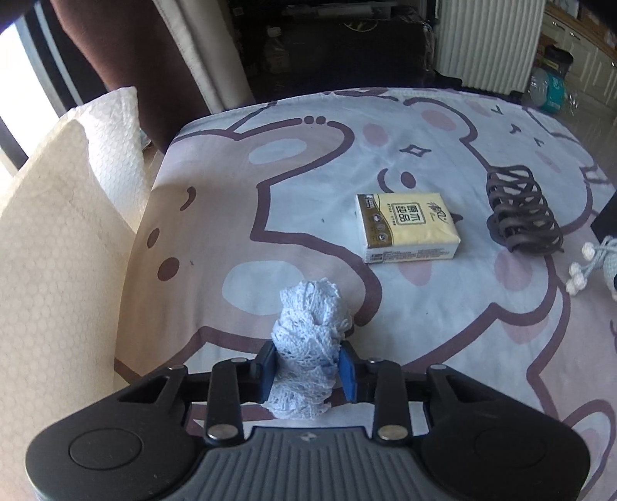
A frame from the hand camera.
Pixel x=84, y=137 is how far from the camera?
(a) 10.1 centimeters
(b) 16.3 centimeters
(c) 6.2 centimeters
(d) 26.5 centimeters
b
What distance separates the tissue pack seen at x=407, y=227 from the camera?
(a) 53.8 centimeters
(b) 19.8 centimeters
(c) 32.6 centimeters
b
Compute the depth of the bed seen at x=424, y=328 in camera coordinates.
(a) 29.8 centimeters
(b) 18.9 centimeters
b
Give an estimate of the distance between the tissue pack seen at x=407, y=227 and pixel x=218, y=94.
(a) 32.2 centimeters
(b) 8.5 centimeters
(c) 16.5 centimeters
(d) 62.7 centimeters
a
